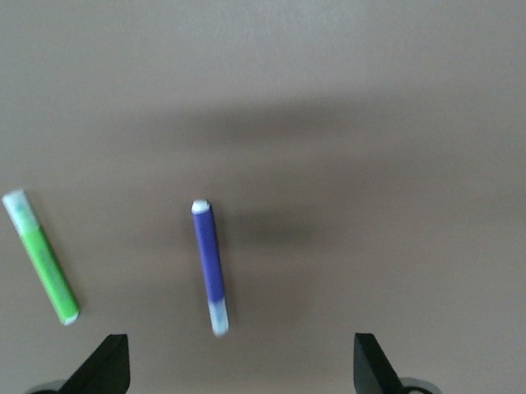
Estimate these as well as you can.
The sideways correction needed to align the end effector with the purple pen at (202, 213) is 4.3 cm left.
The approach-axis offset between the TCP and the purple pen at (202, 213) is 15.8 cm.
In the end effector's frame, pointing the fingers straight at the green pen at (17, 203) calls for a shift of 20.1 cm left and 4.4 cm up.
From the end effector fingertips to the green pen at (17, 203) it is 26.1 cm.
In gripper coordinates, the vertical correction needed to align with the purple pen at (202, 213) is 3.6 cm up.
